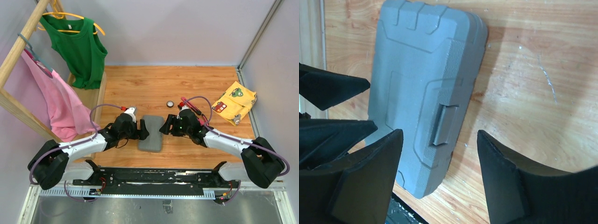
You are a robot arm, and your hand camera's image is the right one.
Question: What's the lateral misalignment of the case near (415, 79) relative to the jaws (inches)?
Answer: Left by 0.9in.

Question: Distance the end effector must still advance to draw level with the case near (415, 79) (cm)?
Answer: 5.2cm.

